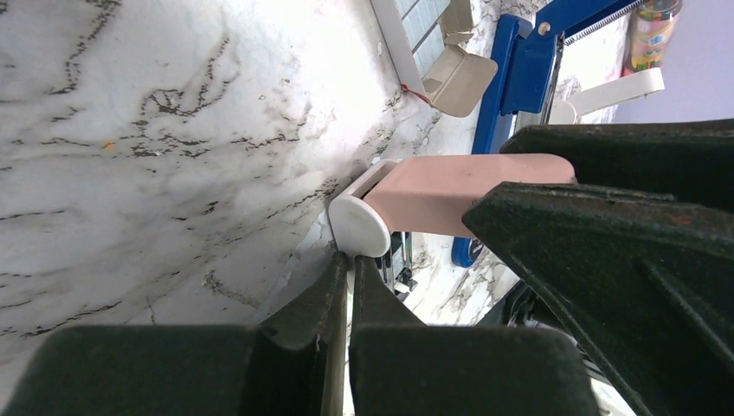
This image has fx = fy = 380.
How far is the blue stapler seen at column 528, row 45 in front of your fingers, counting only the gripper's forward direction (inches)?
4.3
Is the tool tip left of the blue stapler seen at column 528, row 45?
Yes.
